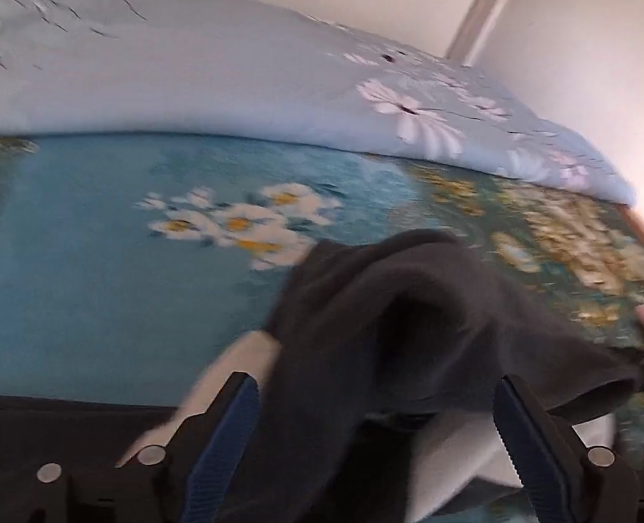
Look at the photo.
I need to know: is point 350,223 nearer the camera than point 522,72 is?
yes
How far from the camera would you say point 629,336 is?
~0.46 metres
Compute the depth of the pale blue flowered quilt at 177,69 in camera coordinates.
~0.47 metres
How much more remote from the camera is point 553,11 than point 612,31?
~0.46 metres
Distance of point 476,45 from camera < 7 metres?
yes
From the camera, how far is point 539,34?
~2.34 metres
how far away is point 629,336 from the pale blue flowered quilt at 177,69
~0.79 metres
